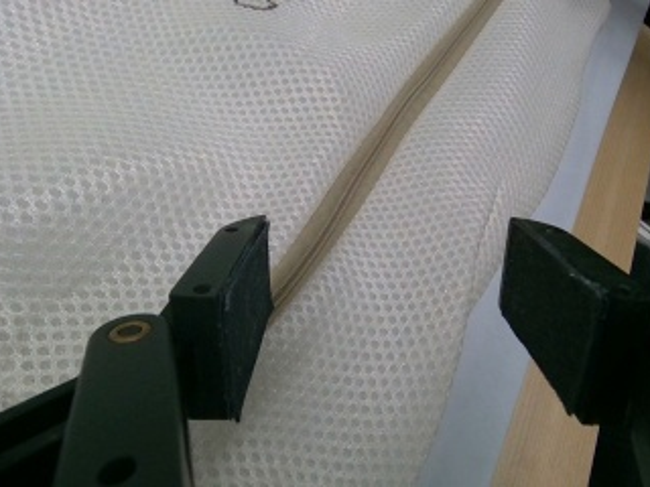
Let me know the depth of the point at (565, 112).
about 237 mm
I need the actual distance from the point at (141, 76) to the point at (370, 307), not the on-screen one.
about 122 mm
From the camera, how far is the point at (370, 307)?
about 149 mm
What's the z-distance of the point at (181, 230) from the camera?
about 145 mm
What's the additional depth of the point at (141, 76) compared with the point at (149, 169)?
about 24 mm
